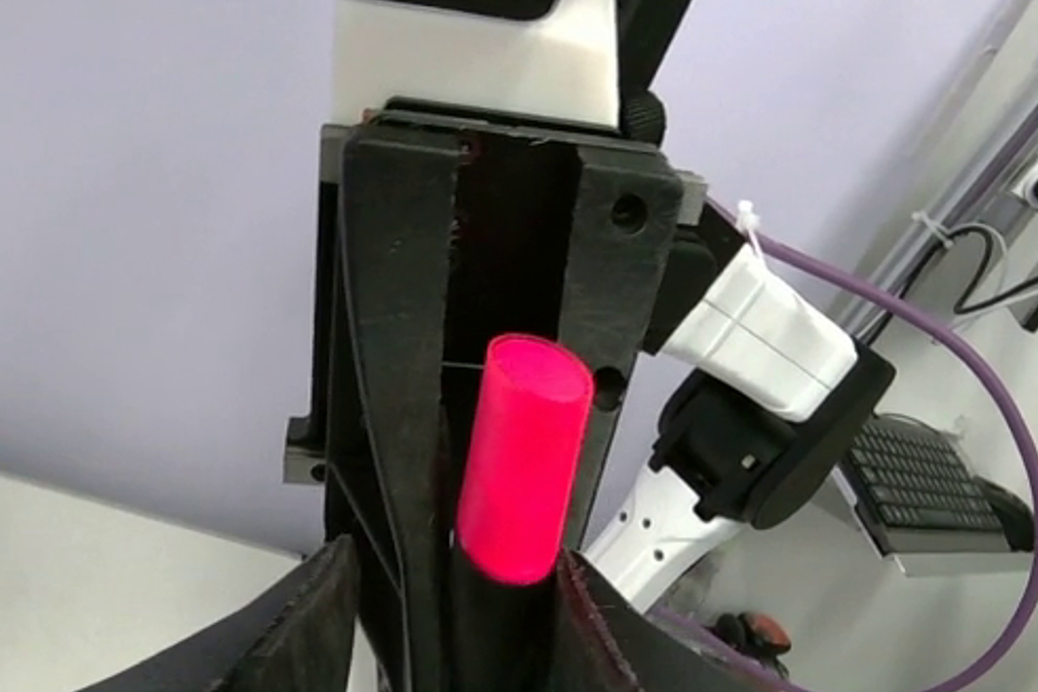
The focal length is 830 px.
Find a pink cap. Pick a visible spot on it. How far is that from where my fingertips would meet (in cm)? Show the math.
Where the fingertips would meet: pixel (451, 565), depth ≈ 14.9 cm
Pink cap: pixel (536, 393), depth ≈ 11.6 cm
Forward = object depth - fingertip depth = 11.6 - 14.9 = -3.3 cm
Right of the fingertips ≈ 1.3 cm
Down from the fingertips ≈ -2.8 cm
Distance = √(forward² + right² + down²) = √((-3.3)² + 1.3² + (-2.8)²) = 4.5 cm
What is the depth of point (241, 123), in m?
0.63
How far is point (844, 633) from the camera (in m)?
1.24
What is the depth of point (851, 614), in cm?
121.9
